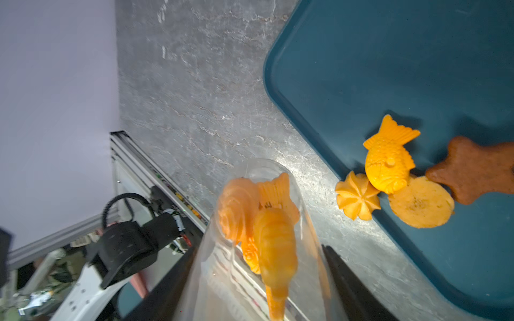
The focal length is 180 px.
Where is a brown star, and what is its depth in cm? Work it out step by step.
Position in the image: (459, 173)
Endpoints: (469, 139), (469, 204)
Size in pixels = 204 - 139 = 65 px
Real size: about 4.6 cm
Depth = focal length * real size / size in pixels = 180 * 4.6 / 65 = 12.7 cm
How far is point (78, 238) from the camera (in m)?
0.551
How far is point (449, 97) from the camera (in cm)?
13.8
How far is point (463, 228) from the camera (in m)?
0.152
